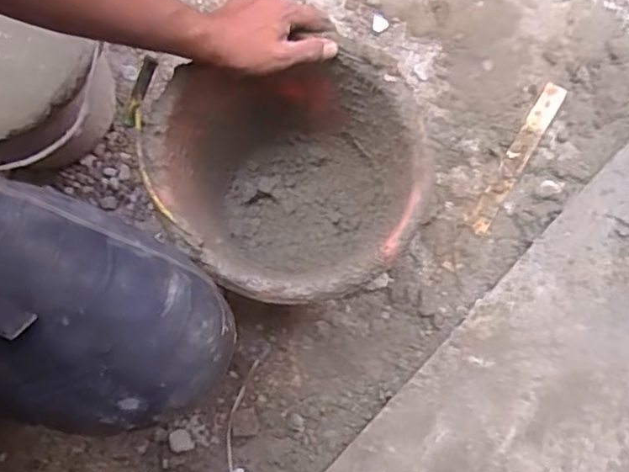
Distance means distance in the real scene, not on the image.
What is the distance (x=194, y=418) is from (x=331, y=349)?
0.183m

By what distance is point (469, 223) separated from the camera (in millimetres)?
746

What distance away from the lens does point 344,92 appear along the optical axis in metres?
0.646

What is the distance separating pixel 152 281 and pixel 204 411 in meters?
0.296

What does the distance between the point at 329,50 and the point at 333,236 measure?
0.710 ft

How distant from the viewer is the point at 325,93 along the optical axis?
2.219 feet

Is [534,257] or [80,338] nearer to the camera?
[80,338]

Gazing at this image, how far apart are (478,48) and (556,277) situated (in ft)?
1.128

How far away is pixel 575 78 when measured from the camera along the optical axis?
31.58 inches

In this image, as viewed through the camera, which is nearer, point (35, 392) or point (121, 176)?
point (35, 392)

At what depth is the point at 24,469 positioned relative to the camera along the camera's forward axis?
0.676 m

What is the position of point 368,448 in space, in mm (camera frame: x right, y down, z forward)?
(59, 229, 611)

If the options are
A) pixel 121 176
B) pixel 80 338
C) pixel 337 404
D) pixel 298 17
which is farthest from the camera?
pixel 121 176

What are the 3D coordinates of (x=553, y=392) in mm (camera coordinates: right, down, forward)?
(261, 171, 623)

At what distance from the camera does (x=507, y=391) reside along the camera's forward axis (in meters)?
0.625

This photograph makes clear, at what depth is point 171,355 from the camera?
1.402ft

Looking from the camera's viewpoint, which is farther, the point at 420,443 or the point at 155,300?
the point at 420,443

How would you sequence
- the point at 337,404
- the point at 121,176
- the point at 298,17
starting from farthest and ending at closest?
the point at 121,176 > the point at 337,404 > the point at 298,17

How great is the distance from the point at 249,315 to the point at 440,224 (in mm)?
274

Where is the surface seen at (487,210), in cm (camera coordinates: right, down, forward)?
(22.6, -3.3, 74.9)

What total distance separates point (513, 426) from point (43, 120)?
1.952ft

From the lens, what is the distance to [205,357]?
442 millimetres

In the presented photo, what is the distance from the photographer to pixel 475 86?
2.599 ft
